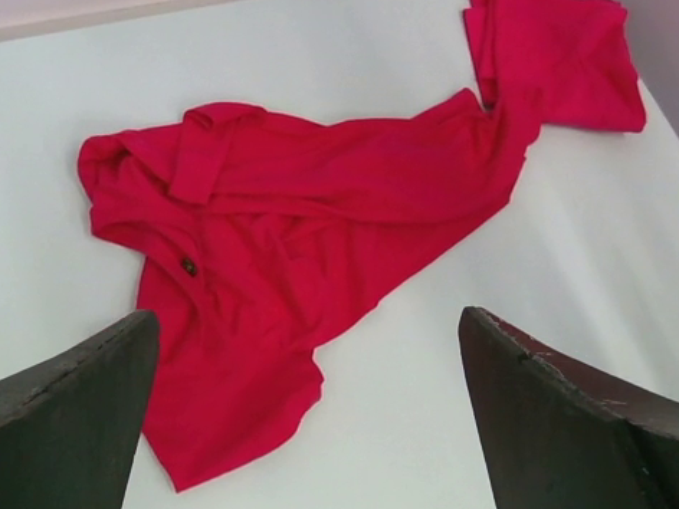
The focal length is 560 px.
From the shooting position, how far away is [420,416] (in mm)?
568

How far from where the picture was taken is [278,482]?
1.693 feet

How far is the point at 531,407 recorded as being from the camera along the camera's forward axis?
103mm

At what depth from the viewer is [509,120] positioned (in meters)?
0.676

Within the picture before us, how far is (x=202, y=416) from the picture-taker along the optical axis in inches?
20.11

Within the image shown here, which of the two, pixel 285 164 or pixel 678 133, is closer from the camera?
pixel 285 164

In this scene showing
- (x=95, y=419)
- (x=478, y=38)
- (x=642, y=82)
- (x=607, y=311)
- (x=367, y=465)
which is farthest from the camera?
(x=642, y=82)

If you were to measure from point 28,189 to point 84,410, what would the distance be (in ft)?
1.760

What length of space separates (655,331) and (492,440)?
2.092ft

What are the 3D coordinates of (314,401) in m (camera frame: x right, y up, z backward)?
(-0.024, -0.140, -0.535)

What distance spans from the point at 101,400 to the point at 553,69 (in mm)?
760

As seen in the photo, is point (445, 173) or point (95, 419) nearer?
point (95, 419)

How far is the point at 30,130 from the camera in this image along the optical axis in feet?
1.880

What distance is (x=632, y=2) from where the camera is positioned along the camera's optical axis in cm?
84.3

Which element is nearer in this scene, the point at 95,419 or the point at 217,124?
the point at 95,419

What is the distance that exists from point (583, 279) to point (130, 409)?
63.8 cm

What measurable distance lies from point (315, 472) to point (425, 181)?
1.088 ft

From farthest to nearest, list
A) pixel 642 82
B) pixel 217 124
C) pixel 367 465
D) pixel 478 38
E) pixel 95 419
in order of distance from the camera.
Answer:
1. pixel 642 82
2. pixel 478 38
3. pixel 217 124
4. pixel 367 465
5. pixel 95 419

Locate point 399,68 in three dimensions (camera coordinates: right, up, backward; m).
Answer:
(0.075, 0.236, -0.713)

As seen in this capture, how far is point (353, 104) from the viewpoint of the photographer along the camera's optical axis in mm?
678

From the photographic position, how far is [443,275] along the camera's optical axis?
0.628 m

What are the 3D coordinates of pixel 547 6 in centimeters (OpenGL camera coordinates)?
(28.6, 34.3, -78.2)

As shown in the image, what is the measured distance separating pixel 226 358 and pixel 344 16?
463 millimetres
